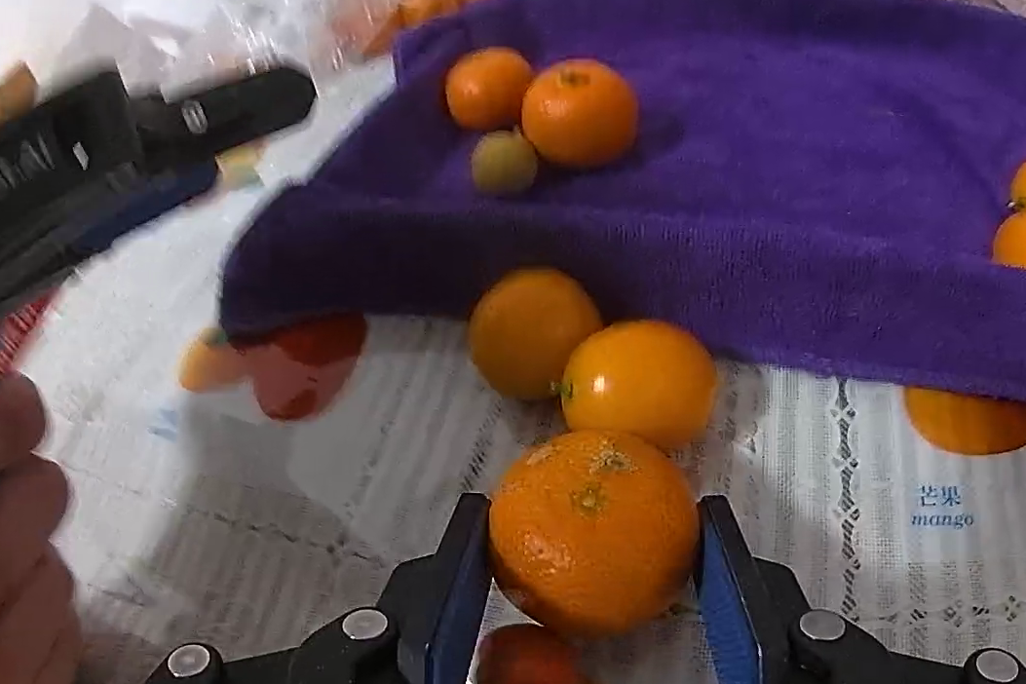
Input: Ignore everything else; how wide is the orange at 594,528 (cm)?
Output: ~3.7 centimeters
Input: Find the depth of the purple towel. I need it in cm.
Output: ~18.5 centimeters
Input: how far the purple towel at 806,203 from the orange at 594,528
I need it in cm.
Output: ~13.7 centimeters
